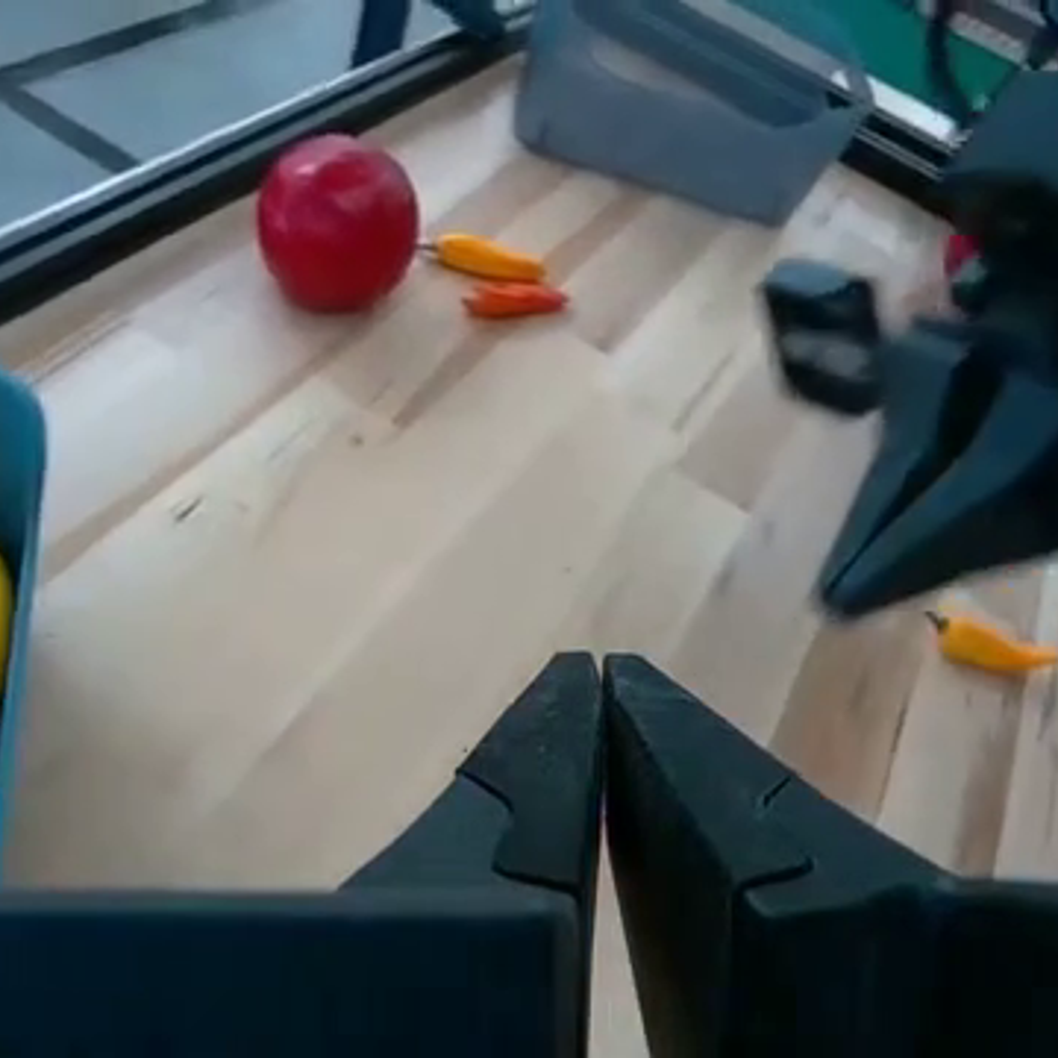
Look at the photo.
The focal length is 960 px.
Exceeds 10 centimeters in width: the red fruit @ (342,221)?
Options: Yes | No
No

Give me the depth of the red fruit @ (342,221).
Options: 70.4 centimeters | 131.7 centimeters | 246.5 centimeters | 37.6 centimeters
37.6 centimeters

